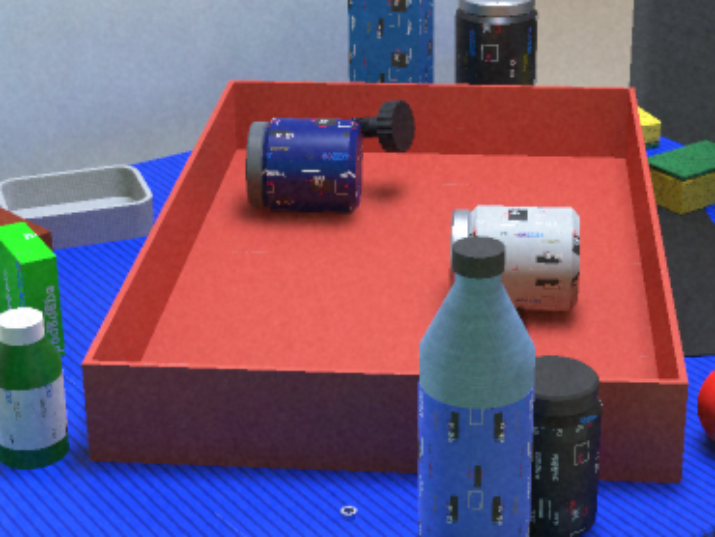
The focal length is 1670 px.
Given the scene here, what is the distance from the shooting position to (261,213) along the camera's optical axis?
153.0 centimetres

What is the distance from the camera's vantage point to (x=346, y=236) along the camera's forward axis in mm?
1480

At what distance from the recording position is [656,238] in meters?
1.290

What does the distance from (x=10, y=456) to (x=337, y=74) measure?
796 mm

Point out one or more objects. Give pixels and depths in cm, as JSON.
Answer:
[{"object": "box", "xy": [391, 16], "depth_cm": 162.2}, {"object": "jar", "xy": [565, 449], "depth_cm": 101.5}, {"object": "bottle", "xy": [28, 393], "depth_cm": 111.4}]

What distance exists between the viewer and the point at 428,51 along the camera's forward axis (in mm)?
1669

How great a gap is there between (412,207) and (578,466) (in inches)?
21.69

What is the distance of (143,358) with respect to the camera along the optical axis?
1.275 metres

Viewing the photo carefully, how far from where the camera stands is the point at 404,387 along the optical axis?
1.099 m

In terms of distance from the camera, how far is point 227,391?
3.653ft

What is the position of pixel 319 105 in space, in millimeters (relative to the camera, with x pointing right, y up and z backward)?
(-38, 162, -1654)

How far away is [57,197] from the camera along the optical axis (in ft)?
5.095

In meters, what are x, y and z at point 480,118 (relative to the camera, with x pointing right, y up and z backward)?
(0.121, 0.148, -1.644)
